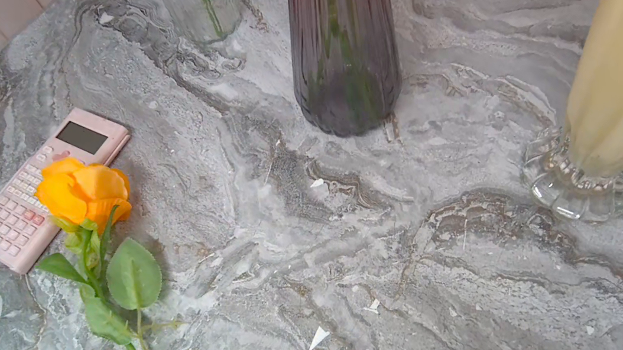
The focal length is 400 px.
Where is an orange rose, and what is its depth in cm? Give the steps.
Position in the image: (80, 191)
Edges: (78, 224), (91, 165)
Size in the image = √((91 − 78)² + (224 − 165)²) = 60 px
Actual size ≈ 4.9 cm
Depth = focal length × actual size / size in the image = 400 × 4.9 / 60 = 32.7 cm
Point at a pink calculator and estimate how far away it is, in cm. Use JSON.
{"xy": [13, 230], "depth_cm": 37.7}
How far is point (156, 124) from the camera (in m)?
0.432
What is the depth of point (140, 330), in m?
0.304
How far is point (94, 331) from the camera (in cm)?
31.6
